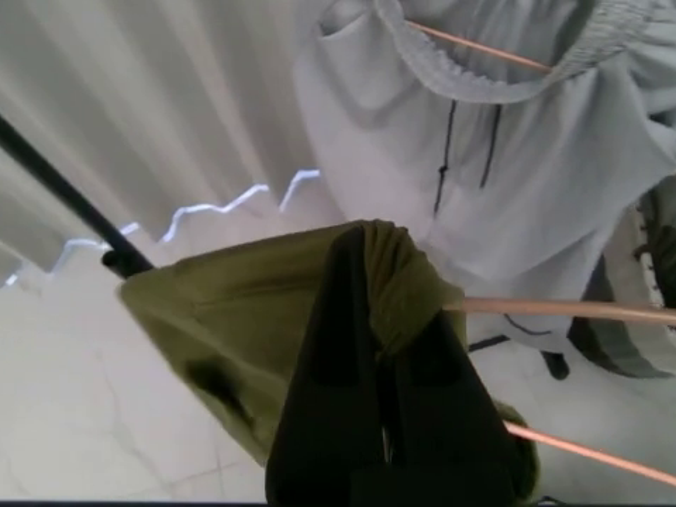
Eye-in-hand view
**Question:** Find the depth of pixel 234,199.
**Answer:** 1.55 m.

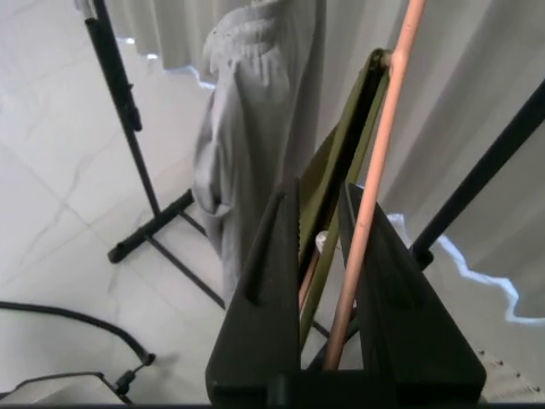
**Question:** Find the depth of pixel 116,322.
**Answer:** 1.14 m.

